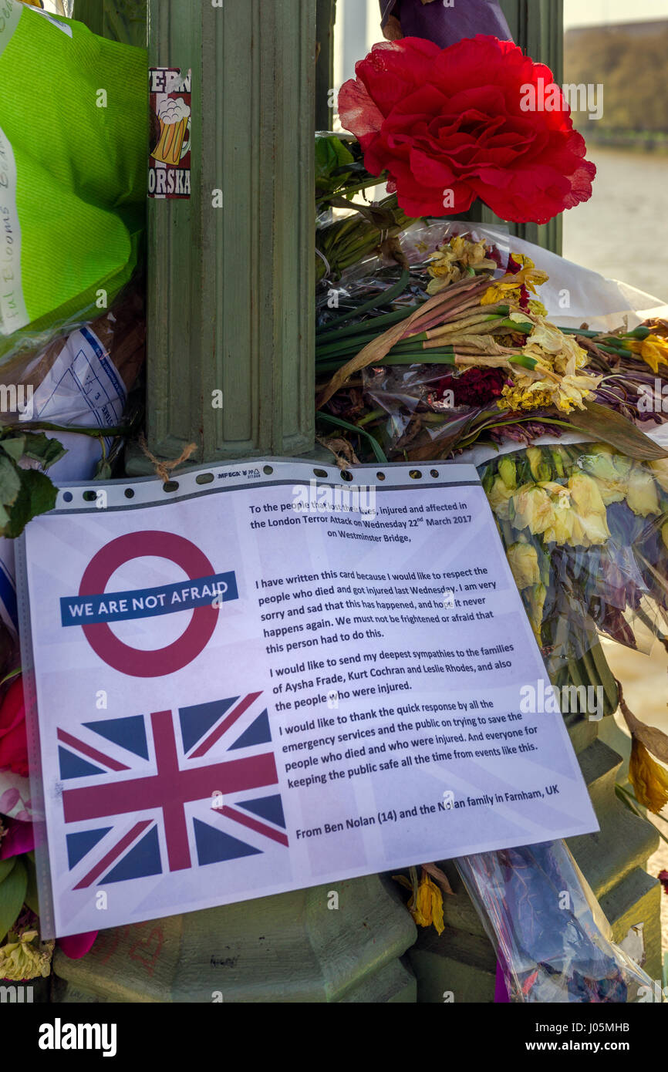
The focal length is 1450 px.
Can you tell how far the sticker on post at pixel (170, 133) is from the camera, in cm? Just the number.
85.3

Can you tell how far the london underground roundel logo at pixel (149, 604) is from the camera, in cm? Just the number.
81.0

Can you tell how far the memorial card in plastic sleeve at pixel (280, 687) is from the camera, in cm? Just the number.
79.9

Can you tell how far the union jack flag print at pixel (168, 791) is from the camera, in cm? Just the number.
77.2

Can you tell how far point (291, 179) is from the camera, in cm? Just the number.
85.6

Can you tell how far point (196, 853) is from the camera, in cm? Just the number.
76.5

